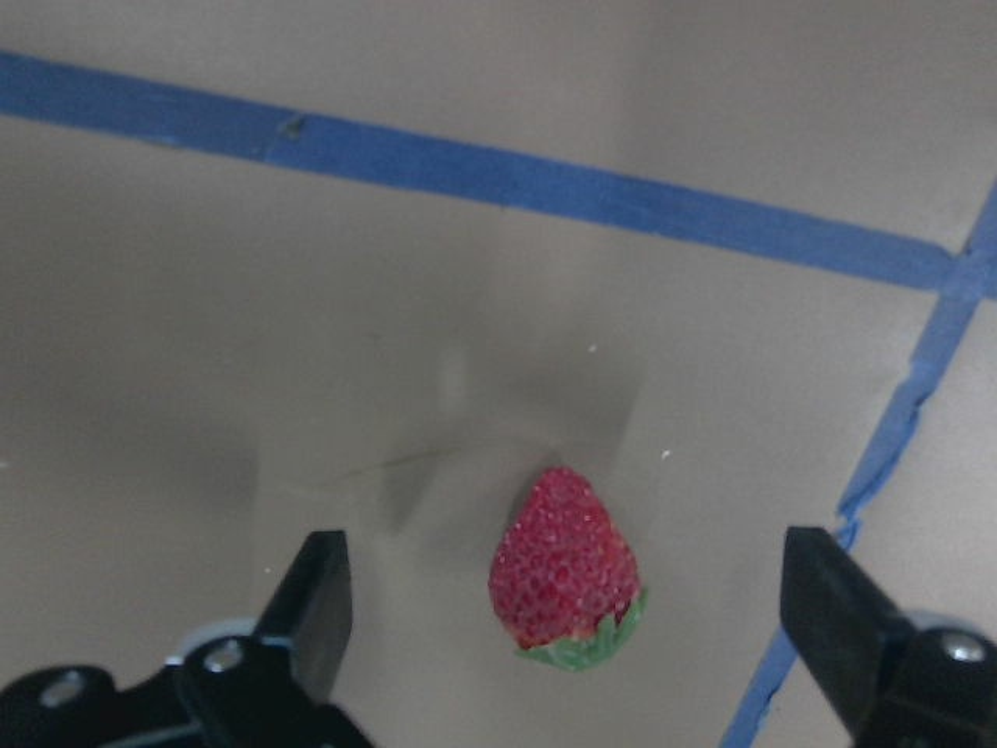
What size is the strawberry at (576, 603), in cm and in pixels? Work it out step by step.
Physical size ≈ 3.3 cm
Edge pixels: (520, 513), (609, 655)
Size in the image = √((609 - 520)² + (655 - 513)²) = 168 px
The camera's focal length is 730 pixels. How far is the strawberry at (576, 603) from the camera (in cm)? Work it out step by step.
Depth = focal length × physical size / size in the image = 730 × 3.3 / 168 = 14.3 cm
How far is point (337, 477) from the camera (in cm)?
15.5
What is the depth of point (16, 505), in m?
0.149
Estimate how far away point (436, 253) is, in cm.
13.7
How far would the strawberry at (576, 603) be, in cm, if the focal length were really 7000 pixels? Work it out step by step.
Depth = focal length × physical size / size in the image = 7000 × 3.3 / 168 = 137.5 cm
